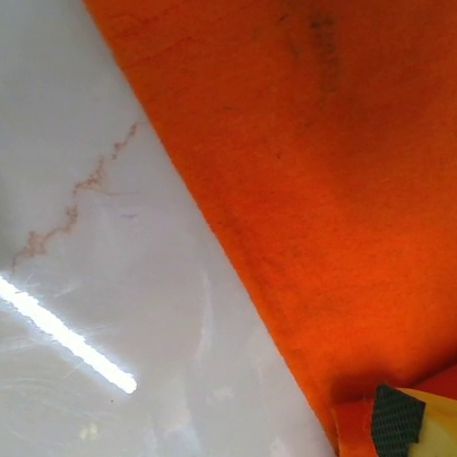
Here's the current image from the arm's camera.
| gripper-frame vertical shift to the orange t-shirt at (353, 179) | 3 cm up |
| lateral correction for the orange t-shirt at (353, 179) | right |
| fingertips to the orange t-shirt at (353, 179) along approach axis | 6 cm |
